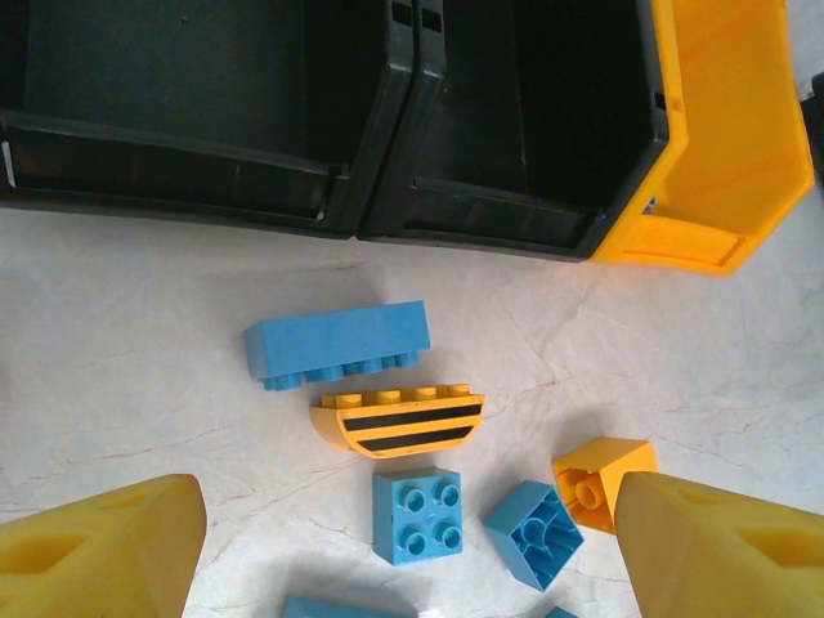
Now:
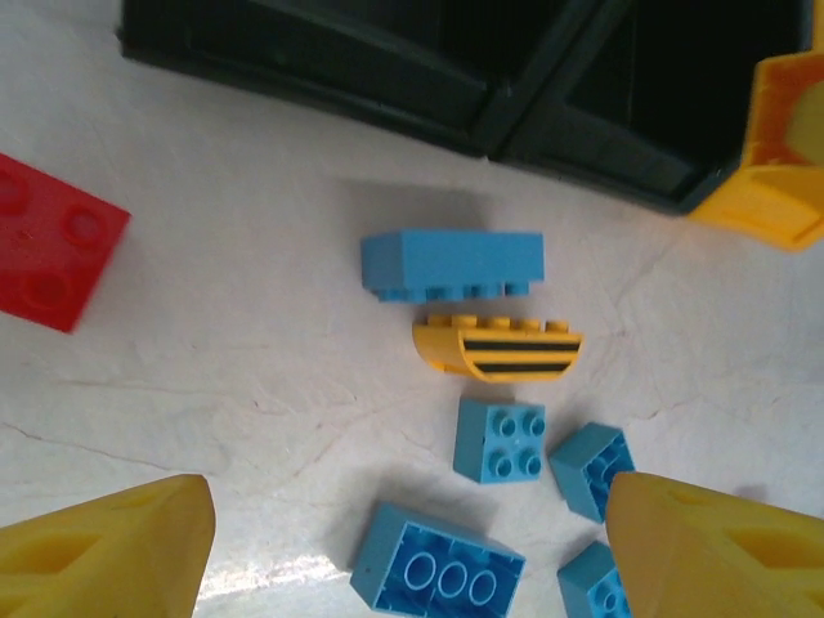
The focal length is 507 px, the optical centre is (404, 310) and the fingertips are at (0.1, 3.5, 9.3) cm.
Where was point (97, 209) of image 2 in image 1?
out of view
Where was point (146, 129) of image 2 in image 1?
[4, 259]
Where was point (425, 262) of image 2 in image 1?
[291, 348]
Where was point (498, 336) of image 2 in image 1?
[383, 411]
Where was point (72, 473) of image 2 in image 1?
out of view
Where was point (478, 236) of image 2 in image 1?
[349, 315]
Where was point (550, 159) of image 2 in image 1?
[417, 229]
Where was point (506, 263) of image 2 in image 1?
[386, 336]
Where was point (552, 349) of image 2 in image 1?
[450, 415]
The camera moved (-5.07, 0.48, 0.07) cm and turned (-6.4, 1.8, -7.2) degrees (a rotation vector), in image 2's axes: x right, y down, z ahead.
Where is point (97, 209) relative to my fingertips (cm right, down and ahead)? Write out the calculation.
In image 1: out of view, so can't triangulate
Estimated depth ≈ 11.6 cm
Right of the camera = (x - centre x) × depth / focal length = (97 - 404) × 11.6 / 507 = -7.0 cm
Down from the camera = (y - centre y) × depth / focal length = (209 - 310) × 11.6 / 507 = -2.3 cm
From the fingertips = (right, down, depth) - fingertips = (-7.0, -2.3, 11.6) - (0.1, 3.5, 9.3) = (-7.1, -5.8, 2.3) cm
Between the fingers? no
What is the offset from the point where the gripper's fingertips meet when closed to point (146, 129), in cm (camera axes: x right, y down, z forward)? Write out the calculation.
In image 1: (4, 259)
Lens distortion: small
Corrected for the turn = (4, 259) rotated by (6.4, -1.8, 7.2) degrees = (-19, 145)
Disparity in x = -19 - 146 = -165 px
Pixels from centre = -19 - 404 = -423 px
Depth = (focal length × move right - pixels from centre × move ahead) / disparity = (507 × (-5.07) - (-423) × 0.07) / (-165) = (-2570.49 - (-29.61)) / (-165) = -2540.88 / (-165) = 15.4 cm
Right of the camera = (x - centre x) × depth / focal length = (146 - 404) × 15.4 / 507 = -7.8 cm
Down from the camera = (y - centre y) × depth / focal length = (129 - 310) × 15.4 / 507 = -5.5 cm
From the fingertips = (right, down, depth) - fingertips = (-7.8, -5.5, 15.4) - (0.1, 3.5, 9.3) = (-7.9, -9.0, 6.1) cm
Between the fingers? no
